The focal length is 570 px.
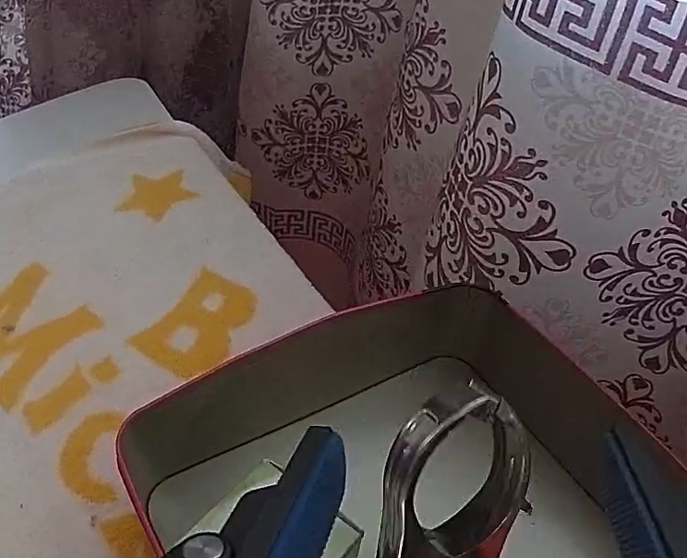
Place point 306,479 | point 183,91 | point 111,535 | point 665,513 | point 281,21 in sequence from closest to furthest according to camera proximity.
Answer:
point 665,513 → point 306,479 → point 111,535 → point 281,21 → point 183,91

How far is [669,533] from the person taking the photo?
70 millimetres

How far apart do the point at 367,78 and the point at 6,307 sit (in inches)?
14.44

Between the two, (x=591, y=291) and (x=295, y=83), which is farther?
(x=295, y=83)

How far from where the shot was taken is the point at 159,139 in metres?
0.424

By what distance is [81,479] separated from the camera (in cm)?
23.1

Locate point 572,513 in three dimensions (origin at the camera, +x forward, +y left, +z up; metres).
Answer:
(0.228, -0.101, -0.108)

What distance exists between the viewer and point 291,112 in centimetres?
54.5

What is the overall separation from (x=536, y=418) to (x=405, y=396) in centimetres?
6.4

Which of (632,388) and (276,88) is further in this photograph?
(276,88)

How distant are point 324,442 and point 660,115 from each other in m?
0.186

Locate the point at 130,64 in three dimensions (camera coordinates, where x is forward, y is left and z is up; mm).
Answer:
(514, 222, 209)

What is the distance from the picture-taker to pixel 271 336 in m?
0.297

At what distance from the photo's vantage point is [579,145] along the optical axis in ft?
0.729

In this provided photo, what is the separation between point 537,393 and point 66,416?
23.0 cm

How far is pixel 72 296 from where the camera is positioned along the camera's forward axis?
306 millimetres

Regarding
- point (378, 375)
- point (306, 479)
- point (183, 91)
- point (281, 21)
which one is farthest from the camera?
point (183, 91)

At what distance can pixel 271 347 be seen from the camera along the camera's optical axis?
0.725 ft

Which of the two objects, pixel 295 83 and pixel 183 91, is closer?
pixel 295 83

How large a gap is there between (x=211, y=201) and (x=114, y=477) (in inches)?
7.76

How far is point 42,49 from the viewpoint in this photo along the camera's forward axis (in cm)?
47.5

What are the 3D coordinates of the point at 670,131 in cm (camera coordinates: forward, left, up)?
(20.1, -13.3, 6.3)

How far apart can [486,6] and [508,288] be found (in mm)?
165
